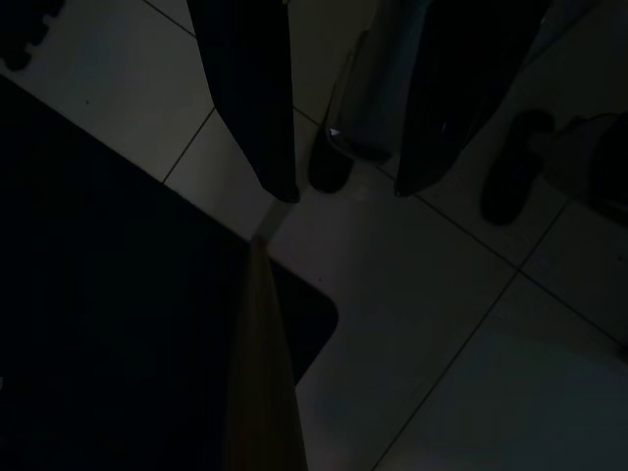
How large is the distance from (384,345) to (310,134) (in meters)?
0.360

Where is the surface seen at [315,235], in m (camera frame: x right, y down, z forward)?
(0.001, -0.010, 0.617)

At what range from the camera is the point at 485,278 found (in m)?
0.626

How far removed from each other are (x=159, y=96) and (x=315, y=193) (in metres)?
0.280

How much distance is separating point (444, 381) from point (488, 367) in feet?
0.253

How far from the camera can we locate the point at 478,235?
2.022ft

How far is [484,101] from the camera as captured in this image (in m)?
0.074

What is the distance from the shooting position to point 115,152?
1.971 ft

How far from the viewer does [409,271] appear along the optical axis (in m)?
0.624

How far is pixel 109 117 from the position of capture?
23.37 inches

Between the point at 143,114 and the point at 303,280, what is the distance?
0.356 metres

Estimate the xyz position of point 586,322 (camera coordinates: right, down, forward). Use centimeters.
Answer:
(44.7, 13.2, 63.4)

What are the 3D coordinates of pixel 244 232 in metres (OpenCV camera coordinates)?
(-0.109, -0.016, 0.610)

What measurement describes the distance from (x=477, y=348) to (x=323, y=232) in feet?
1.058

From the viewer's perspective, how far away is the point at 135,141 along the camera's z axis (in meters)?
0.598

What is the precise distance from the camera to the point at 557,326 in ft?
2.086

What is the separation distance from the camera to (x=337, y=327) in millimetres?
635
